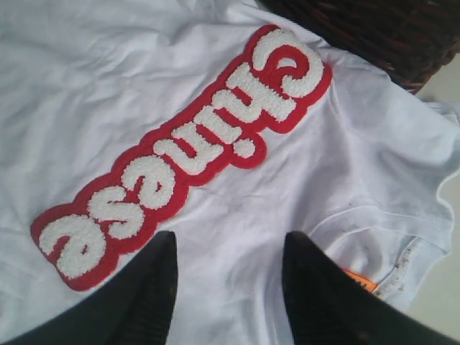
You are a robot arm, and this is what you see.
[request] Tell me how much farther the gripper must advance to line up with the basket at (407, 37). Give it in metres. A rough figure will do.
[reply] Approximately 0.23 metres.
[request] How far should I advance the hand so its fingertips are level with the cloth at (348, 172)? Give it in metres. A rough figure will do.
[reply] 0.18 metres from the fingertips.
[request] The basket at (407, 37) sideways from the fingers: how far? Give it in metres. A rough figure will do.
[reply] 0.16 metres right, approximately.
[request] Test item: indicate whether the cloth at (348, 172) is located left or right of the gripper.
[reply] Right!
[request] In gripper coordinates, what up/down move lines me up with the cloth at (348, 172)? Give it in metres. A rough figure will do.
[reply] Shift 0.05 metres down.
